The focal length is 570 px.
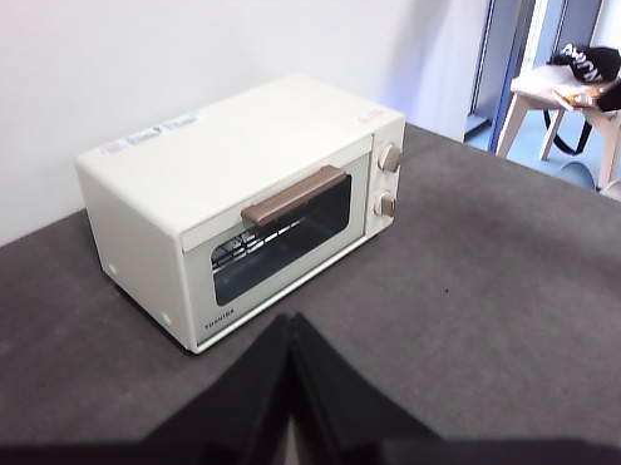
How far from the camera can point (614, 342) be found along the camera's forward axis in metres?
0.693

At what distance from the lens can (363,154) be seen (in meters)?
0.700

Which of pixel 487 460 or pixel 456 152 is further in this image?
pixel 456 152

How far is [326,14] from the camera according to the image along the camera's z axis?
1.094 metres

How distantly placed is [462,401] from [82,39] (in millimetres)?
662

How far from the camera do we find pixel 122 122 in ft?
2.837

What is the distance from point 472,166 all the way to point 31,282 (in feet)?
2.360

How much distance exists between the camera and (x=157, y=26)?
834mm

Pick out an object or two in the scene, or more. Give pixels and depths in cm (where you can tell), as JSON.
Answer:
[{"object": "oven", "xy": [242, 198], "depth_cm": 57.8}, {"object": "chair", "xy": [536, 83]}]

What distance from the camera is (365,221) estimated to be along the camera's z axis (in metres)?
0.785

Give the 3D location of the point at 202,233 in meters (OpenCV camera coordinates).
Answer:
(-0.107, 0.001, 0.559)

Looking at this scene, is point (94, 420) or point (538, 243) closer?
point (94, 420)

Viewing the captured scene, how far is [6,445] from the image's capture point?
22.77 inches

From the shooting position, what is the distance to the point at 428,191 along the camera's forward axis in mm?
936

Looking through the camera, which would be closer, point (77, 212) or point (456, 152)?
point (77, 212)

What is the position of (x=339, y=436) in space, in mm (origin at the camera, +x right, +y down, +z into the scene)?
(4, 28, 80)

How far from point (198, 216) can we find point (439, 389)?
0.326 meters

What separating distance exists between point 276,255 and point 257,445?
587 millimetres
